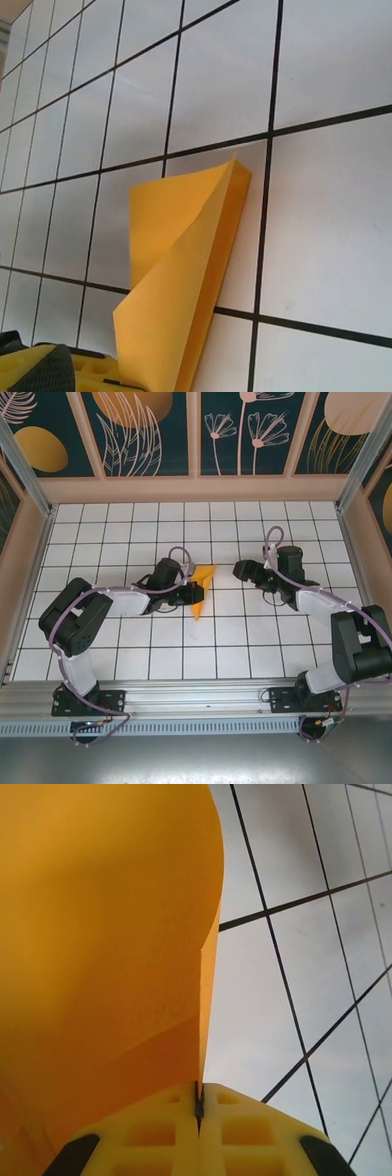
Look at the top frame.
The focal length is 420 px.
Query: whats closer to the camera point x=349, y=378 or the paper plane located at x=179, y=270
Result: Pretty sure it's point x=349, y=378.
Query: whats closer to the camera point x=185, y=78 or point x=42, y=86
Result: Pretty sure it's point x=185, y=78.
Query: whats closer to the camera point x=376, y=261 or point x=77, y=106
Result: Pretty sure it's point x=376, y=261.
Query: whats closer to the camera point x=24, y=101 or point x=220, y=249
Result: Pretty sure it's point x=220, y=249.
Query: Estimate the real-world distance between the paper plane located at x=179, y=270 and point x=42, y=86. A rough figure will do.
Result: About 0.43 metres apart.
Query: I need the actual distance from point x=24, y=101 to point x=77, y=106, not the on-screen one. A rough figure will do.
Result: 0.19 metres
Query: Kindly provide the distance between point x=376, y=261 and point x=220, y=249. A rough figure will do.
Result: Roughly 0.09 metres.
